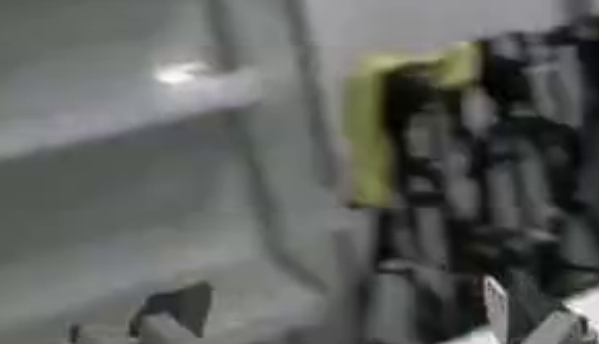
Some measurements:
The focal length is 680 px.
Taking depth into account, the surface at 89,151 and the surface at 19,17 are 0.29m apart.
The scene depth at the surface at 126,281 is 1.36m.
Along the camera's viewing axis, the surface at 87,17 is 1.34m out.
From the lens, the surface at 89,151 is about 1.33m away.
